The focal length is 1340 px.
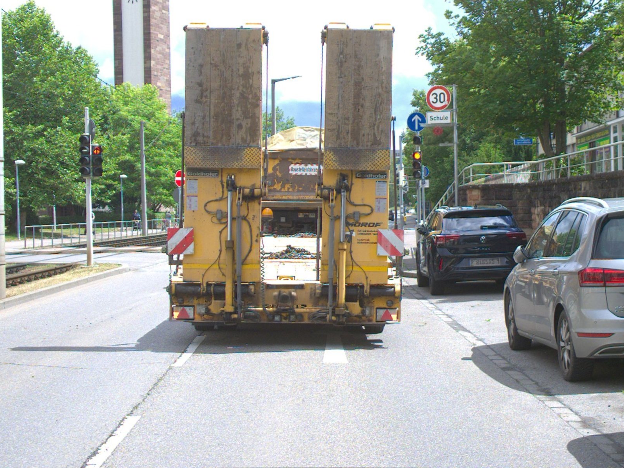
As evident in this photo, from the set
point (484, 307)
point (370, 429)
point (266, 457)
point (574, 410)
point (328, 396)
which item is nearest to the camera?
point (266, 457)

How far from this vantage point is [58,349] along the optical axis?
14433mm

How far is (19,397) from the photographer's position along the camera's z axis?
10.8 metres

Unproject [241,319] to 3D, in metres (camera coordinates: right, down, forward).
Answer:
(-0.75, 0.90, 14.16)

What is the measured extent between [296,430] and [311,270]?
5.87m

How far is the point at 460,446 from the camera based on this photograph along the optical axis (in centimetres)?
880

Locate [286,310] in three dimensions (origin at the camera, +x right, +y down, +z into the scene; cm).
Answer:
(-28, 82, 1446)

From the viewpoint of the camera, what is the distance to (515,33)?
34149 mm

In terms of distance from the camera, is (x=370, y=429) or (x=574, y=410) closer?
(x=370, y=429)

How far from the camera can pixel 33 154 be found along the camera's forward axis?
7591 centimetres

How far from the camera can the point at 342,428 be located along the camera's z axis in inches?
374

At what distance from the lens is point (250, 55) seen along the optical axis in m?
14.2

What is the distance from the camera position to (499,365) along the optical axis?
13.1 m

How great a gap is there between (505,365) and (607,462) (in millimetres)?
5080

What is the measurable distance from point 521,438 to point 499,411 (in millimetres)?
1260

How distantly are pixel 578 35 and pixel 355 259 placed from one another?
19064 mm

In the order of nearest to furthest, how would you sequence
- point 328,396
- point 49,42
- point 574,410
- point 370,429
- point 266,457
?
1. point 266,457
2. point 370,429
3. point 574,410
4. point 328,396
5. point 49,42

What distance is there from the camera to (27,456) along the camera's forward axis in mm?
8297

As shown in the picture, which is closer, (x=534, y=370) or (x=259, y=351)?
(x=534, y=370)

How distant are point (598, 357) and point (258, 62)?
205 inches

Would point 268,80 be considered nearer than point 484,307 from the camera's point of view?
Yes

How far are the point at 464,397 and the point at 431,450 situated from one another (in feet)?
8.14

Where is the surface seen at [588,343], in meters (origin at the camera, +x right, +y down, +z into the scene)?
(2.27, 0.89, 10.99)
